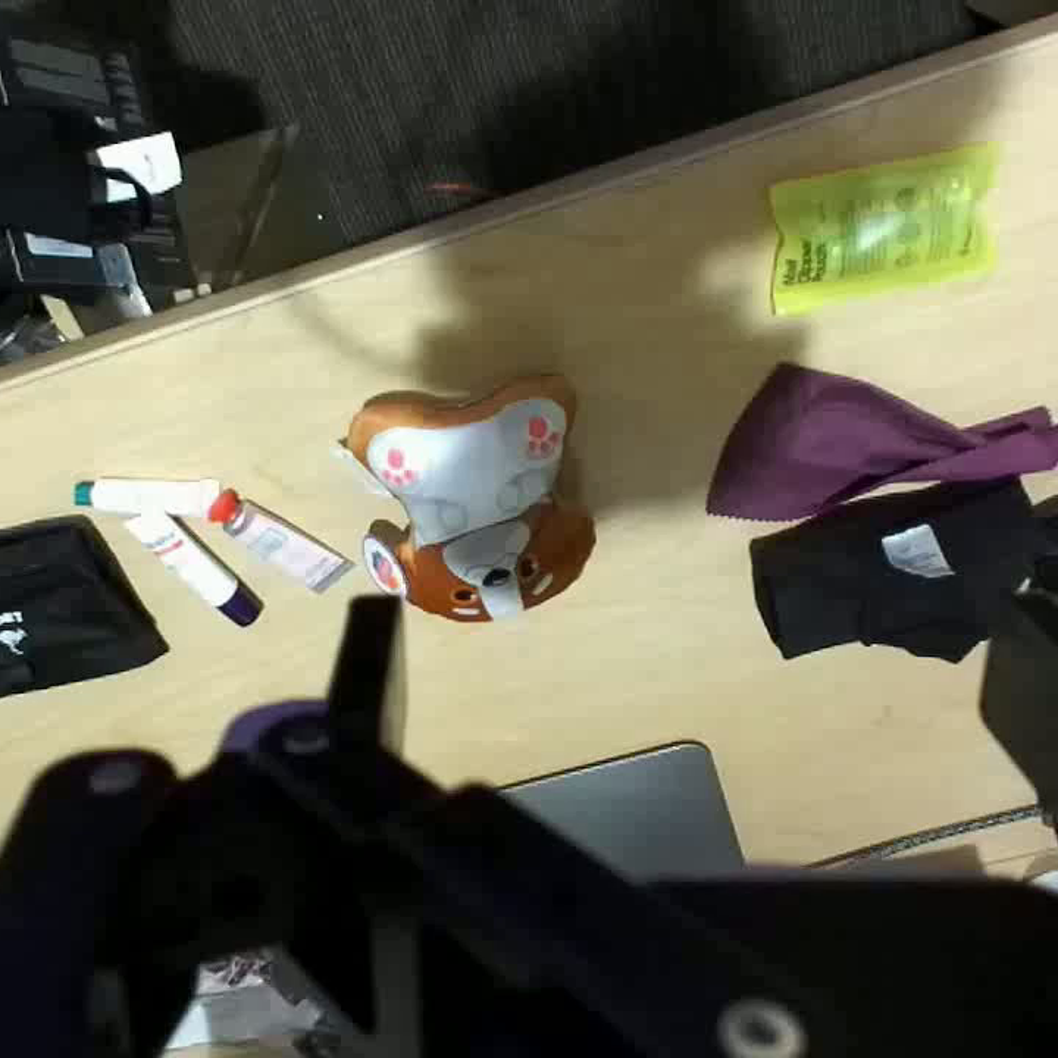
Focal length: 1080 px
Prompt: If you measured straight from the yellow packet at [883, 228] to the plush toy at [479, 500] with a ruler, what would you get?
Response: approximately 21.1 centimetres

Prompt: How much jaw opening does the yellow packet require?
Response: approximately 5.4 centimetres

Prompt: What's the end-to-end length of the yellow packet?
Response: approximately 9.0 centimetres

Prompt: how far is it the white label at [917, 553] to the purple cloth at [861, 441]
Response: approximately 6.2 centimetres

Prompt: Looking at this photo, what's the depth of the white label?
Response: approximately 52.9 centimetres

